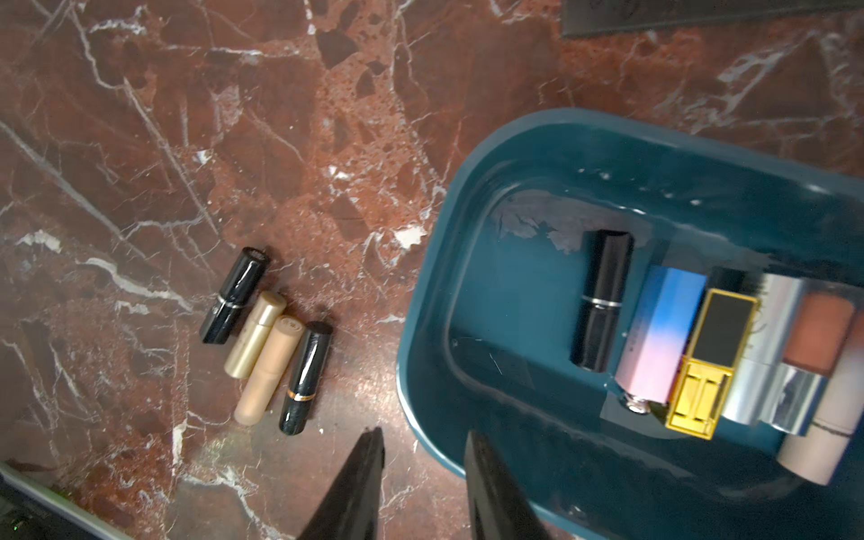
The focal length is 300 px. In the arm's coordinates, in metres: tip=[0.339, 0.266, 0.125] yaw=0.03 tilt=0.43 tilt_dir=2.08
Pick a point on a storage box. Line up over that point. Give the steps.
Storage box: pixel (466, 187)
Where the gripper would land: (458, 337)
Error right in the image ~ 0.008 m
Error up in the image ~ 0.083 m
Image right, in the arm's axes = (cos(yaw), sin(yaw)) = (cos(0.03), sin(0.03)) = (1.000, 0.030)
Image up, in the arm's axes = (-sin(yaw), cos(yaw)) = (-0.030, 1.000)
Move = error right * image right + error up * image up = 0.008 * (1.000, 0.030) + 0.083 * (-0.030, 1.000) = (0.006, 0.083) m
New position = tip + move = (0.339, 0.266) + (0.006, 0.083) = (0.345, 0.349) m
Distance to move = sqrt(0.006**2 + 0.083**2) = 0.083 m
Lined up before moving (within 0.02 m)? 0.083 >= 0.02, so no
